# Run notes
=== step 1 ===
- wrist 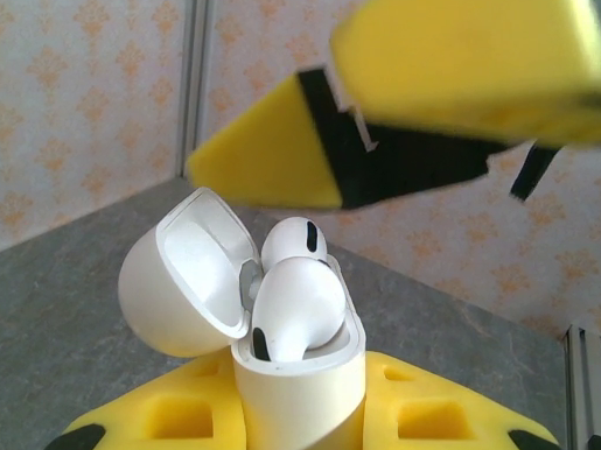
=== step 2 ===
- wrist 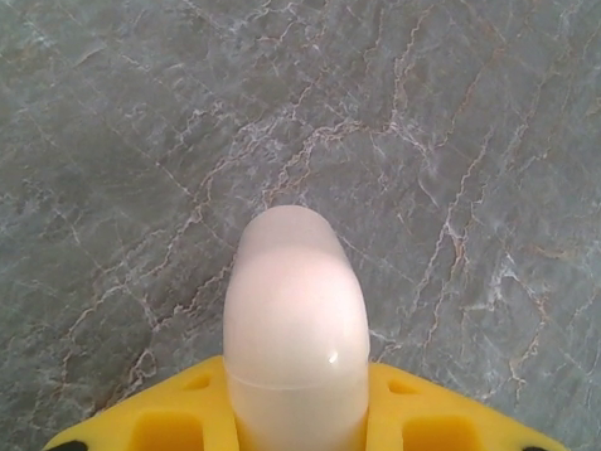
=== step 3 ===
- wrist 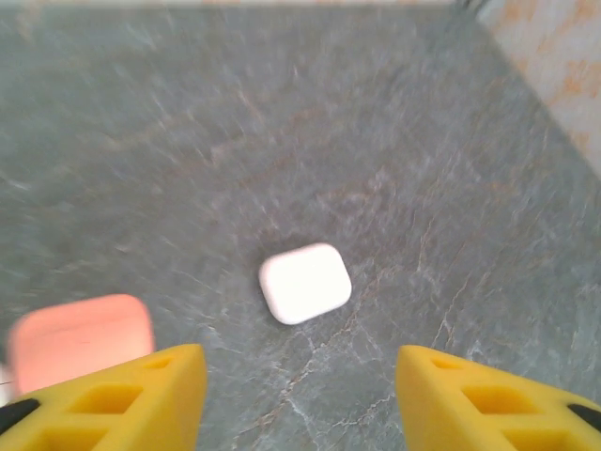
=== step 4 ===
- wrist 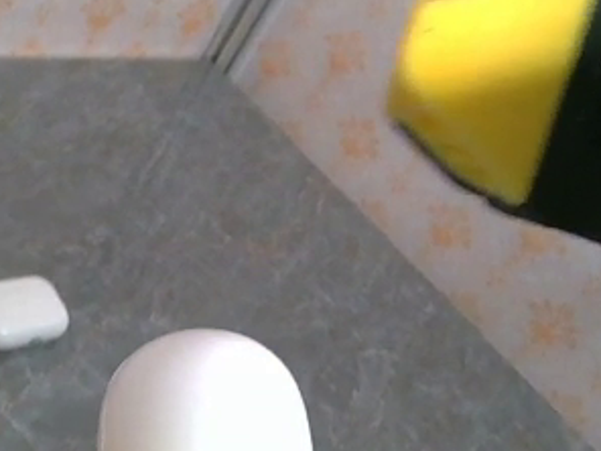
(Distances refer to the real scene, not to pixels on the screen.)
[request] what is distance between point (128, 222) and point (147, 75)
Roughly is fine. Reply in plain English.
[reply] The estimated distance from point (147, 75) to point (128, 222) is 25 cm.
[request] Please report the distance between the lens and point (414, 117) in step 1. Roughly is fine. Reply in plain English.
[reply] Relative to the camera, point (414, 117) in step 1 sits at a depth of 7 cm.
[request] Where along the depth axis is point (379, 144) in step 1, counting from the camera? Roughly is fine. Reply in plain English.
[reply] The range from the camera to point (379, 144) in step 1 is 16 cm.
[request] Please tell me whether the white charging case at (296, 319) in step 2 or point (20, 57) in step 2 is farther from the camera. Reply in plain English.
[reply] Depth comparison of the white charging case at (296, 319) in step 2 and point (20, 57) in step 2: the farther is point (20, 57) in step 2.
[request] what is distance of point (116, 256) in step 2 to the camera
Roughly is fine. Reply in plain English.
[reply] Point (116, 256) in step 2 lies at roughly 13 cm from the camera.
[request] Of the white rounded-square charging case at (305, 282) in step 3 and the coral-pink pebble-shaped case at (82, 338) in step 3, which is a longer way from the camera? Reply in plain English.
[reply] Of the white rounded-square charging case at (305, 282) in step 3 and the coral-pink pebble-shaped case at (82, 338) in step 3, the more remote from the camera is the white rounded-square charging case.
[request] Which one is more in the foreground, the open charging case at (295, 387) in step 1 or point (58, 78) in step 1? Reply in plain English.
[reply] When the open charging case at (295, 387) in step 1 and point (58, 78) in step 1 are compared by distance to the camera, the closer is the open charging case at (295, 387) in step 1.
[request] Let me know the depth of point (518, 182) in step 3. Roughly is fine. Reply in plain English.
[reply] The scene depth at point (518, 182) in step 3 is 40 cm.
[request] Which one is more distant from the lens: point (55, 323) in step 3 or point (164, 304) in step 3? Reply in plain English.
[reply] Of point (55, 323) in step 3 and point (164, 304) in step 3, the more remote from the camera is point (164, 304) in step 3.
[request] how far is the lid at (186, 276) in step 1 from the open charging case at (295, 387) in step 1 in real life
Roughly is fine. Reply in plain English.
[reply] The distance separating the open charging case at (295, 387) in step 1 and the lid at (186, 276) in step 1 is roughly 2 cm.
